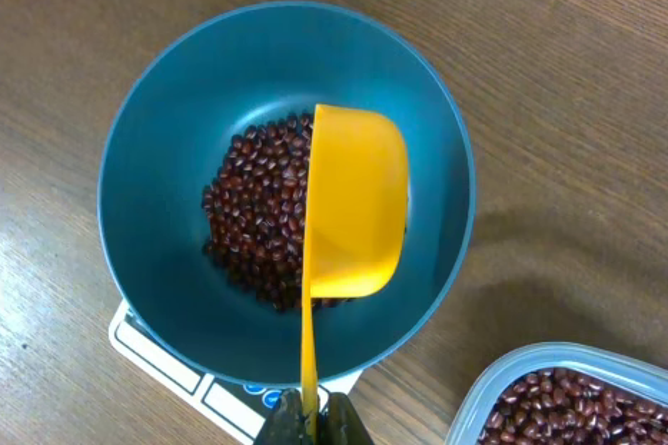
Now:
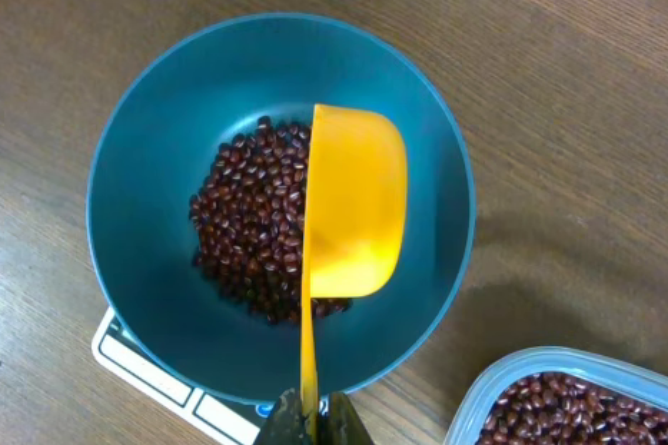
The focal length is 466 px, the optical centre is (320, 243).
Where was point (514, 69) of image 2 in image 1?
[532, 62]
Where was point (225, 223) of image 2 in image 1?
[235, 212]
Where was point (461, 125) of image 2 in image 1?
[476, 119]
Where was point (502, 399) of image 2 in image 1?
[510, 397]
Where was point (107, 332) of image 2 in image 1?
[124, 319]
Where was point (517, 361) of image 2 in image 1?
[524, 355]
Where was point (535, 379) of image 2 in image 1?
[546, 378]
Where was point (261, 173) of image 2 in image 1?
[271, 164]
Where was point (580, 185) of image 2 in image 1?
[601, 180]
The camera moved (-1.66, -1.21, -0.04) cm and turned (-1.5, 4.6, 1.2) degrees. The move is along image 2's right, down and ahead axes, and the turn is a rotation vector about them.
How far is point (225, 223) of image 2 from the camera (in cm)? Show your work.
In image 1: (235, 212)
Lens distortion: small
Corrected for the turn = (235, 212) rotated by (1.5, -4.6, -1.2) degrees = (195, 201)
Disparity in x = 195 - 225 = -30 px
Pixels from centre = 195 - 320 = -125 px
Depth = (focal length * move right - pixels from centre * move ahead) / disparity = (466 * (-1.66) - (-125) * (-0.04)) / (-30) = (-773.56 - 5) / (-30) = -778.56 / (-30) = 26.0 cm
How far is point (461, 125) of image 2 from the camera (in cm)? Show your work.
In image 1: (476, 119)
Lens distortion: small
Corrected for the turn = (476, 119) rotated by (1.5, -4.6, -1.2) degrees = (434, 106)
Disparity in x = 434 - 461 = -27 px
Pixels from centre = 434 - 320 = 114 px
Depth = (focal length * move right - pixels from centre * move ahead) / disparity = (466 * (-1.66) - 114 * (-0.04)) / (-27) = (-773.56 - (-4.56)) / (-27) = -769 / (-27) = 28.5 cm
